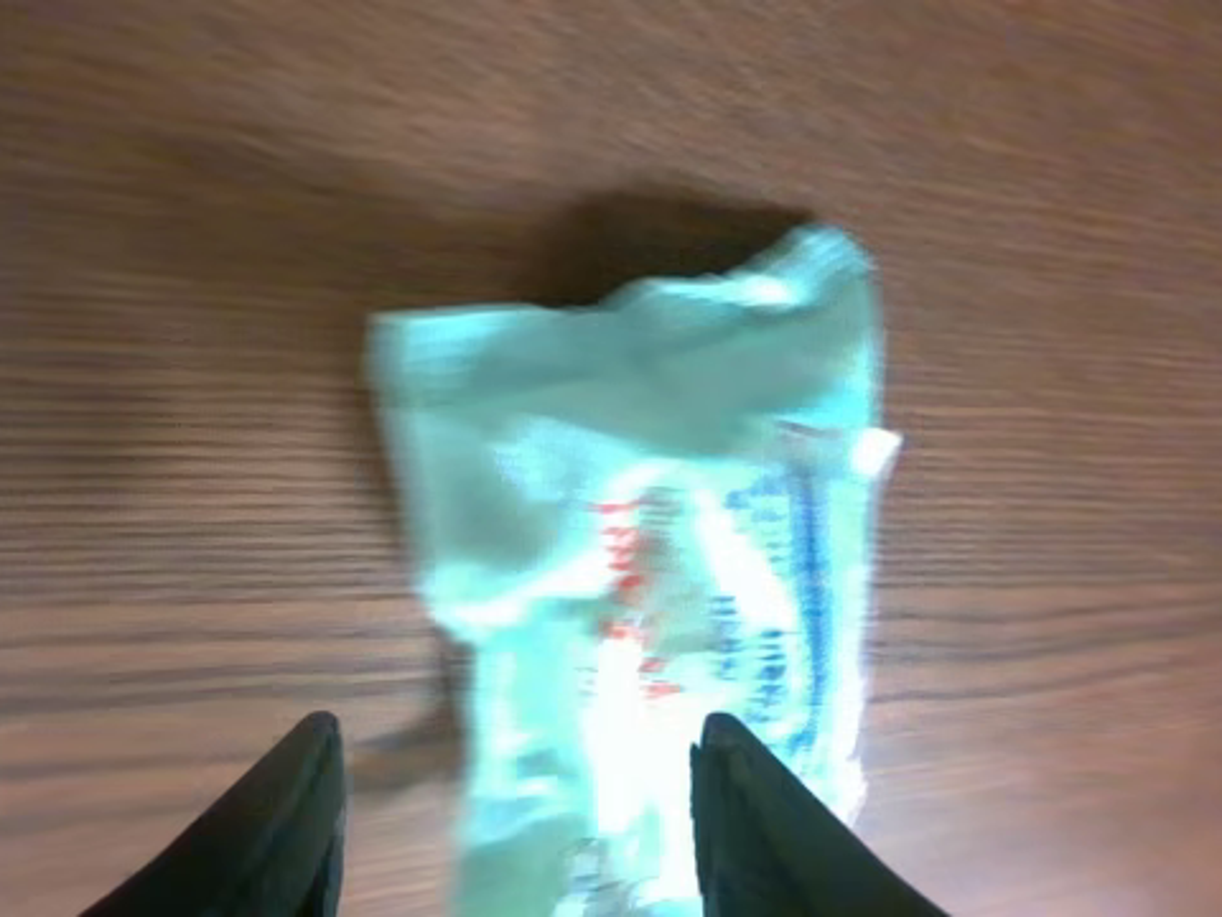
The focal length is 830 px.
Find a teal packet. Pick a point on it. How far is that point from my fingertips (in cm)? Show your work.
Where the fingertips would meet: at (507, 759), depth ~ 9.5 cm
Teal packet: at (645, 449), depth ~ 10.6 cm
Ahead = object depth - fingertip depth = 10.6 - 9.5 = 1.1 cm
Right of the fingertips ~ 1.8 cm
Down from the fingertips ~ -3.6 cm
Distance = sqrt(ahead**2 + right**2 + down**2) = sqrt(1.1**2 + 1.8**2 + (-3.6)**2) = 4.2 cm
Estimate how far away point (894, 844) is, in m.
0.197
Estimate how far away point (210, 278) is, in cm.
10.8
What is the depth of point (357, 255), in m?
0.114
